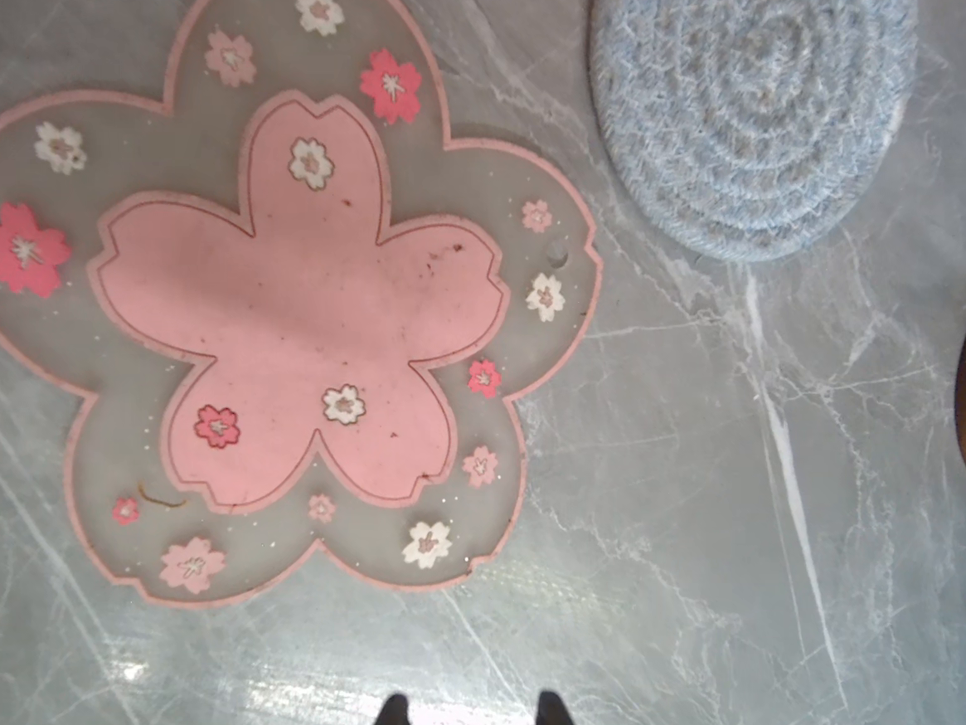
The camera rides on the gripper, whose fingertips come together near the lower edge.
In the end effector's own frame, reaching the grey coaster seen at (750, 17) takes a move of seven centimetres to the right, eleven centimetres up and twelve centimetres forward.
